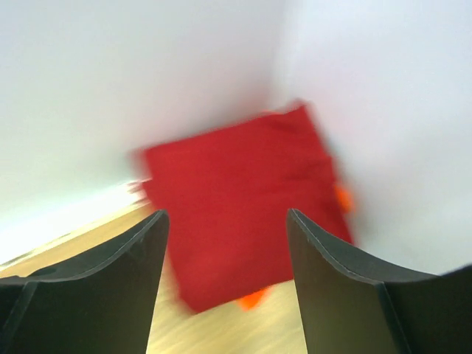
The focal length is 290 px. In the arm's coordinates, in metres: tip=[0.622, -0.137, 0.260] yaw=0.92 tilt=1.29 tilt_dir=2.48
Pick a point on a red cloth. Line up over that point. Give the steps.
Red cloth: at (226, 184)
Going straight down, the gripper lands at: (227, 265)
Error right in the picture ≈ -0.001 m
Error up in the picture ≈ 0.092 m
Picture right, in the arm's axes = (cos(yaw), sin(yaw)) = (cos(0.92), sin(0.92)) = (0.606, 0.796)
Picture up, in the arm's axes = (-sin(yaw), cos(yaw)) = (-0.796, 0.606)
Move = error right × picture right + error up × picture up = -0.001 × (0.606, 0.796) + 0.092 × (-0.796, 0.606) = (-0.074, 0.055) m
Target = tip + move = (0.622, -0.137) + (-0.074, 0.055) = (0.548, -0.082) m
Distance to move = √((-0.074)² + 0.055²) = 0.092 m
Already lined up (within 0.02 m)? 0.092 ≥ 0.02, so no
